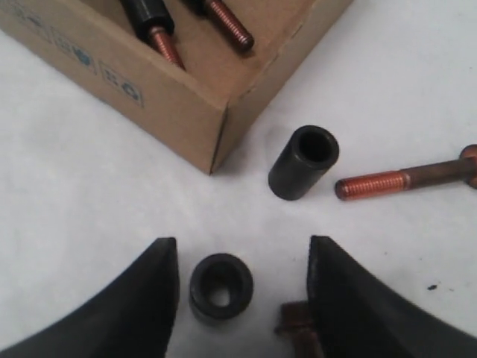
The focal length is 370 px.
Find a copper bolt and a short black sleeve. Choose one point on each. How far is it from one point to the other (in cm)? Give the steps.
Copper bolt: at (407, 177), depth ≈ 16.0 cm
Short black sleeve: at (220, 287), depth ≈ 13.6 cm
Gap across the image ≈ 8.9 cm
Depth gap = 16.0 - 13.6 = 2.4 cm
Straight-line distance = sqrt(gap across the image^2 + depth gap^2) = sqrt(8.9^2 + 2.4^2) = 9.2 cm
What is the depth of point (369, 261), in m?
0.151
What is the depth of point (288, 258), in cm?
14.6
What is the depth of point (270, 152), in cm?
16.3
